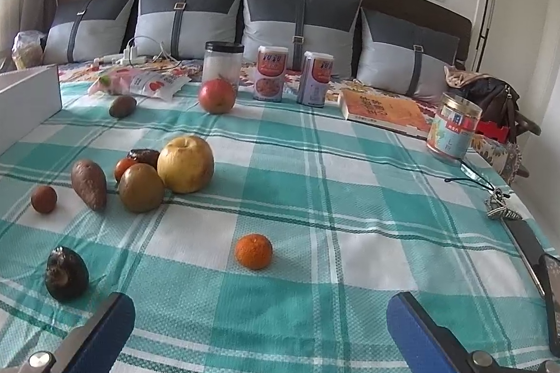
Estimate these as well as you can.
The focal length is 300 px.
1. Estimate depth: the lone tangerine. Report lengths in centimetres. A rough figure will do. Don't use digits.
twenty-four centimetres
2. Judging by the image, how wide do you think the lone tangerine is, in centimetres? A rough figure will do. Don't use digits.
three centimetres
